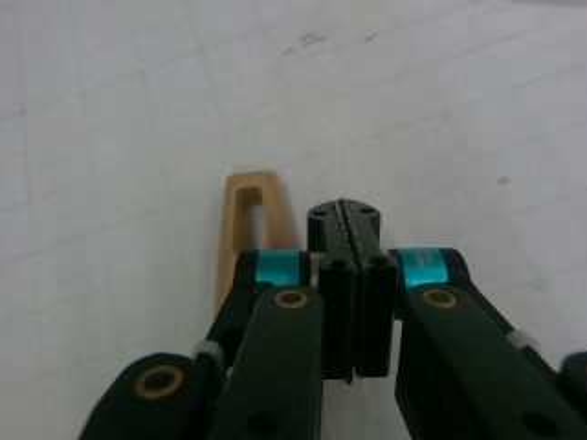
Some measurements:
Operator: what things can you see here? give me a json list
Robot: ["black robot gripper", "tan slotted handle-like object", "white surface with faint grid lines"]
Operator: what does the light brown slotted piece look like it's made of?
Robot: wood, by the look of it
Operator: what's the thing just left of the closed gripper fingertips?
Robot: a tan handle-like piece with a slot
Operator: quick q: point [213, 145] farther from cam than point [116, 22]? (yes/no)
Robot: No.
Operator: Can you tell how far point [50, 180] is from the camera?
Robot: Its depth is about 0.139 m.
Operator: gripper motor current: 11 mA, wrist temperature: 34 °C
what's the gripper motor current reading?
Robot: 11 mA
